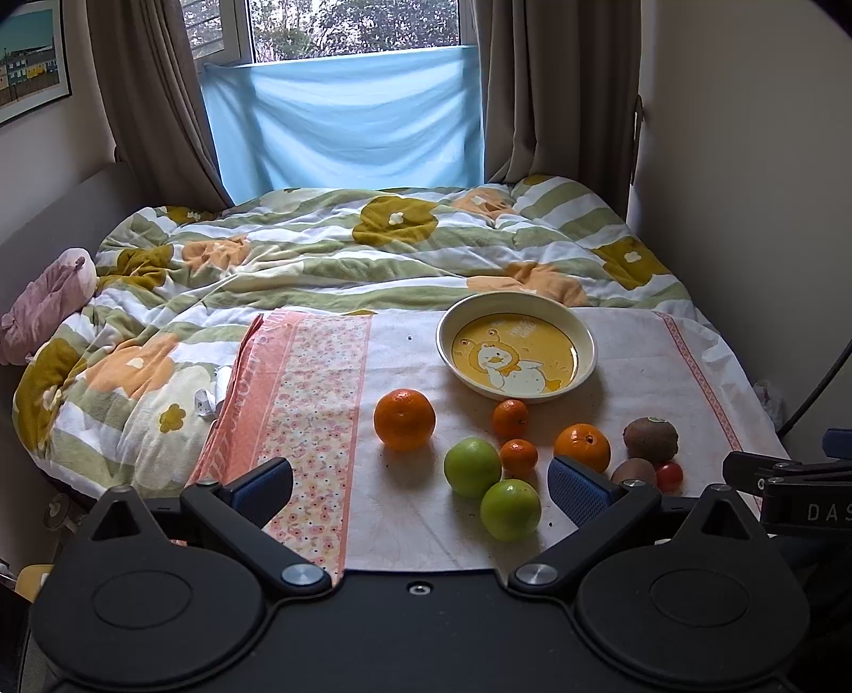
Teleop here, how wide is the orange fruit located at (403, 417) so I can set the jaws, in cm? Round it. Around 6 centimetres
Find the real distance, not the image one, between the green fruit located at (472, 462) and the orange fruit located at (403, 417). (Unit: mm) Around 81 millimetres
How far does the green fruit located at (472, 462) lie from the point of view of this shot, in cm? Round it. Around 34 centimetres
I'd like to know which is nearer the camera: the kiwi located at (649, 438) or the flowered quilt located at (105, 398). The kiwi
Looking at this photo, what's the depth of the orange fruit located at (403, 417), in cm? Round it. Around 38 centimetres
